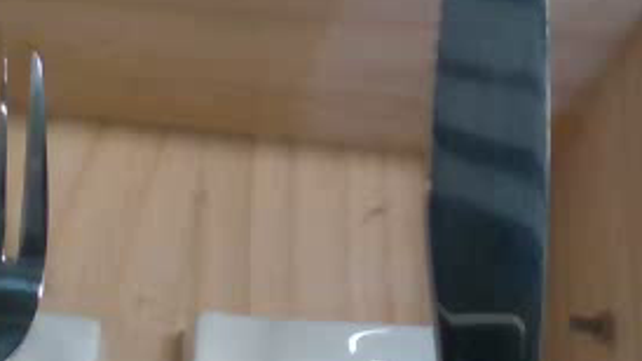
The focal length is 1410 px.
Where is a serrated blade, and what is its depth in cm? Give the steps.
Pixel: (493, 144)
Endpoints: (432, 150), (549, 150)
Span in pixels = 549 − 432 = 117 px
True span ≈ 1.4 cm
Distance from the camera = focal length × true span ÷ span in pixels = 1410 × 1.4 ÷ 117 = 16.9 cm
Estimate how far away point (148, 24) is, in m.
0.362
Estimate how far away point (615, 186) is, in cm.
35.3
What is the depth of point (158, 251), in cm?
39.0
